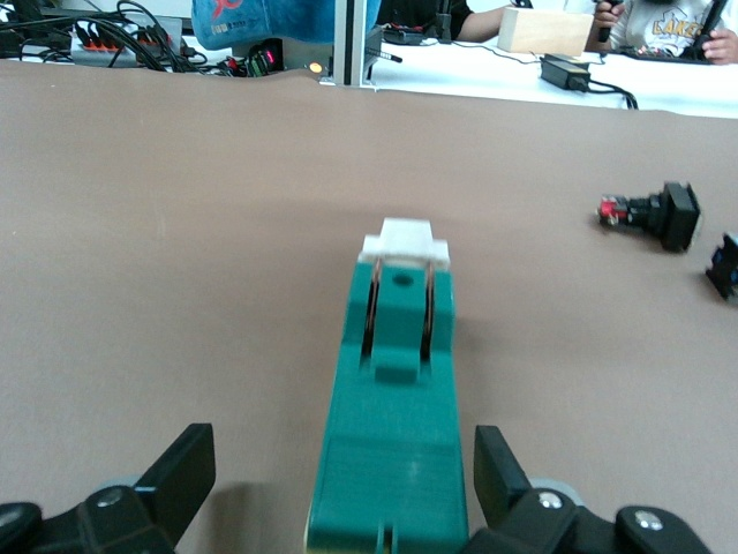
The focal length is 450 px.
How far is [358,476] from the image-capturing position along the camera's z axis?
126 millimetres

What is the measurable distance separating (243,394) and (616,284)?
22.5cm

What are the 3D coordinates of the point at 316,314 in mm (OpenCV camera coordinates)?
(-29, 17, 229)

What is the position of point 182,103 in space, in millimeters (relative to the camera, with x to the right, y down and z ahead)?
(-225, -212, 526)

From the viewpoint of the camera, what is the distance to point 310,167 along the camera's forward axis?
0.39 meters

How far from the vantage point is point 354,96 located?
1.978ft

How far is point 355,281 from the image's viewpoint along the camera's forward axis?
0.573ft

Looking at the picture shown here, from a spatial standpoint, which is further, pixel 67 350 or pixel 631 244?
pixel 631 244

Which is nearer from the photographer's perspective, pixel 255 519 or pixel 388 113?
pixel 255 519

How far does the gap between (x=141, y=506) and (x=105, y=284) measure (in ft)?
0.55

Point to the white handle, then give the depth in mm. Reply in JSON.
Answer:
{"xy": [404, 240], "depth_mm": 199}

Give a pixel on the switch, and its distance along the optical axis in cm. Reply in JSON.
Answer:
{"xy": [392, 428], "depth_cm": 13.9}

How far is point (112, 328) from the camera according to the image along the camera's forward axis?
21.1cm

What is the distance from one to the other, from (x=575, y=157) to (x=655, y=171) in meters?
0.08

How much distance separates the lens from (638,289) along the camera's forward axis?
0.881 ft

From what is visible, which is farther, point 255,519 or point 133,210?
point 133,210

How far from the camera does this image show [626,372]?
8.28 inches

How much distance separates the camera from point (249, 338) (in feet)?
0.69

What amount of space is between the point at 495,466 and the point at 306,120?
454 millimetres
